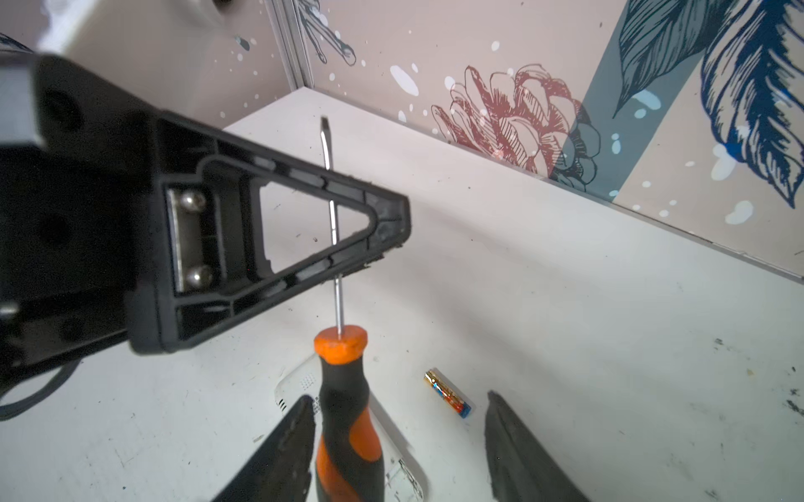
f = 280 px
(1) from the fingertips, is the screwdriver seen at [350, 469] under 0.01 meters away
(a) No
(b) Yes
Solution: (a) No
